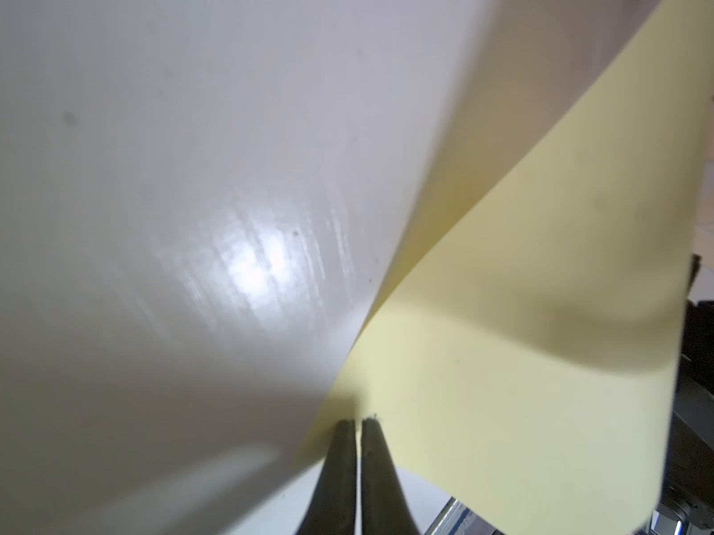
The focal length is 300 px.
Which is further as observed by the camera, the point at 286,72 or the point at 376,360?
the point at 376,360

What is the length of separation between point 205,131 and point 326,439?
8.6 centimetres

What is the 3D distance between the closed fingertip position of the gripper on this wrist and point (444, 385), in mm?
34

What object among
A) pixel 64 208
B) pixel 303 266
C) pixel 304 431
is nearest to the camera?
pixel 64 208

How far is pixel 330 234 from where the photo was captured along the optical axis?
0.203ft

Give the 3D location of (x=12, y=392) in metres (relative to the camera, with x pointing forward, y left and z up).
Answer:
(0.040, 0.045, -0.015)

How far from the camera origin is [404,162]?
6.5 centimetres

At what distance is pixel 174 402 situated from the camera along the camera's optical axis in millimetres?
56

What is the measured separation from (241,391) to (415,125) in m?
0.064

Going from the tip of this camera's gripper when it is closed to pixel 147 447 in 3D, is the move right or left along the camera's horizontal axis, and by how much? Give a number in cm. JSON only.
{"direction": "left", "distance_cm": 4.0}

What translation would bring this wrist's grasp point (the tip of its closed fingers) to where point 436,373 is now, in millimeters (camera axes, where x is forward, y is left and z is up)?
(7, -26, 16)

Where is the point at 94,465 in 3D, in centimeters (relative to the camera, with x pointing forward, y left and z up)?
(5.1, 4.4, -3.1)

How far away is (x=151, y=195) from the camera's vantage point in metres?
0.040

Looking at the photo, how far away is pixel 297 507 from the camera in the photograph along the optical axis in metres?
0.097

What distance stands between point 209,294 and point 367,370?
5.3cm

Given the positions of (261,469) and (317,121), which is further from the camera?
(261,469)

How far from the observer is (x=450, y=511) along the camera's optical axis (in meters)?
0.248

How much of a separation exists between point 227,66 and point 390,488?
0.264 feet

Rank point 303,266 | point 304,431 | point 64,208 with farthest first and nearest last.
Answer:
point 304,431, point 303,266, point 64,208

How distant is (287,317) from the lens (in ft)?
0.212

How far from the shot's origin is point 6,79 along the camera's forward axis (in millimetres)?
30

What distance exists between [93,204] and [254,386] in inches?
1.76

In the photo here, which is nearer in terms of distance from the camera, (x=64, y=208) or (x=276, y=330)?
(x=64, y=208)

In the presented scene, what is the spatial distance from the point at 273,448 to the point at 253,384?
0.024 meters

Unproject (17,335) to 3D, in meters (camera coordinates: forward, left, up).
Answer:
(0.038, 0.043, -0.008)

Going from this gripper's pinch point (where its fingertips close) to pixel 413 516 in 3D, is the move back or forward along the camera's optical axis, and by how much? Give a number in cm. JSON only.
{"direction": "forward", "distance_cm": 9.3}

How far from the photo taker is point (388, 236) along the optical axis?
0.242 ft
